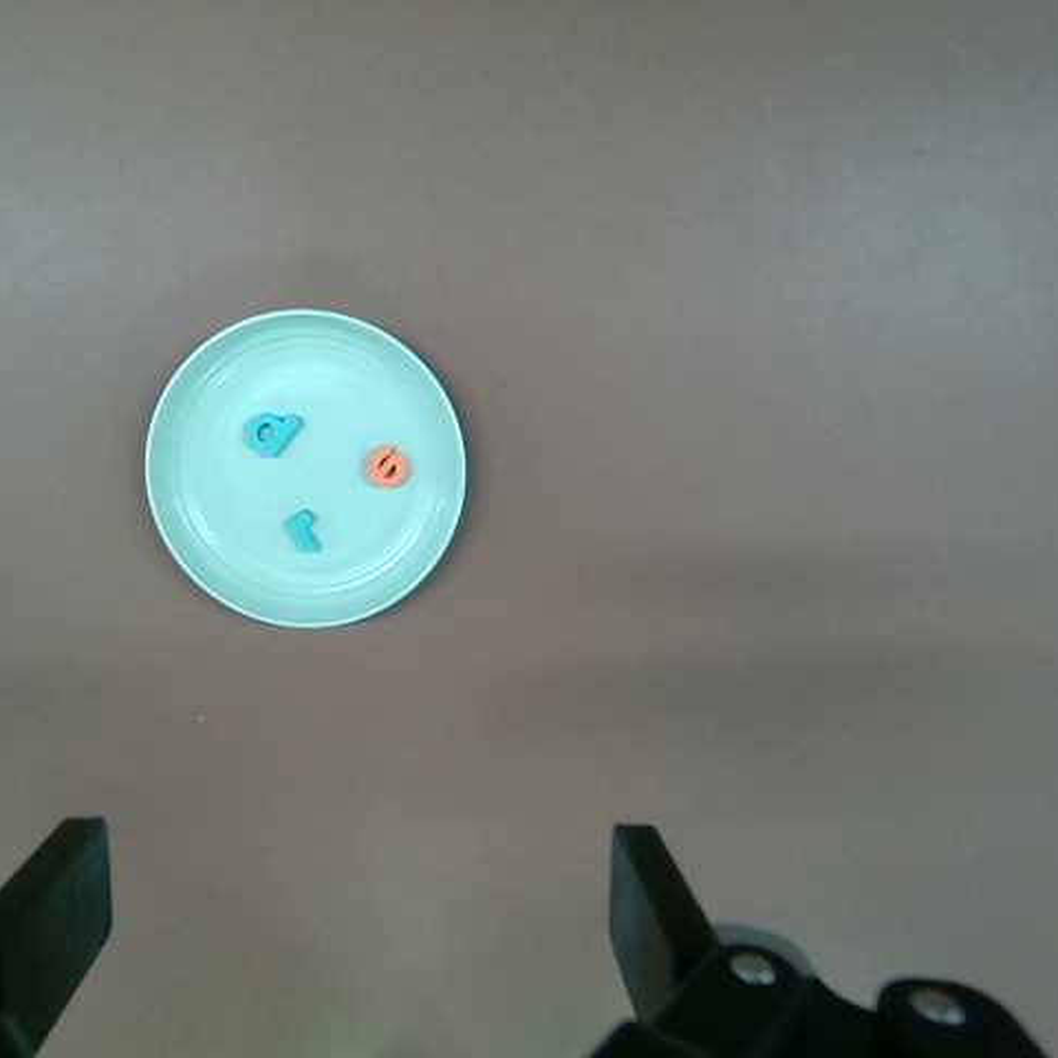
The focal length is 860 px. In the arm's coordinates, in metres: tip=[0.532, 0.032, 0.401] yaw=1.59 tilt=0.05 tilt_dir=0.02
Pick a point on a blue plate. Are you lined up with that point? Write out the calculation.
Blue plate: pixel (289, 534)
Where the gripper would land: (401, 522)
Gap right in the picture ≈ -0.073 m
Gap up in the picture ≈ -0.008 m
Picture right, in the arm's axes = (cos(yaw), sin(yaw)) = (cos(1.59), sin(1.59)) = (-0.019, 1.000)
Picture up, in the arm's axes = (-sin(yaw), cos(yaw)) = (-1.000, -0.019)
Move = gap right · picture right + gap up · picture up = -0.073 · (-0.019, 1.000) + (-0.008) · (-1.000, -0.019) = (0.009, -0.073) m
New position = tip + move = (0.532, 0.032) + (0.009, -0.073) = (0.541, -0.041) m
Length of the move = √(0.009² + (-0.073)²) = 0.074 m
Lined up (within 0.02 m)? 0.074 ≥ 0.02, so no
